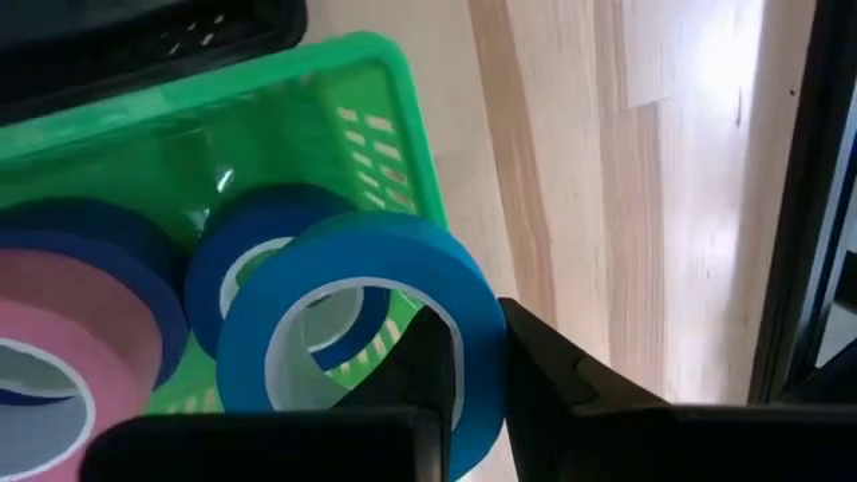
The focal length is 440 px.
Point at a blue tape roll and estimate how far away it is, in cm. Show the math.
Pixel: (87, 229)
Edges: (38, 201), (188, 332)
Size in pixels = √((188 − 38)² + (332 − 201)²) = 199 px
Actual size ≈ 5.5 cm
Depth = focal length × actual size / size in pixels = 440 × 5.5 / 199 = 12.2 cm
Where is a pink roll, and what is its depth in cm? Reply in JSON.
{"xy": [75, 322], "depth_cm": 10.1}
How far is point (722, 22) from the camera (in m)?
0.159
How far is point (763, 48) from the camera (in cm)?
16.9
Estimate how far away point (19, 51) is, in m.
0.107
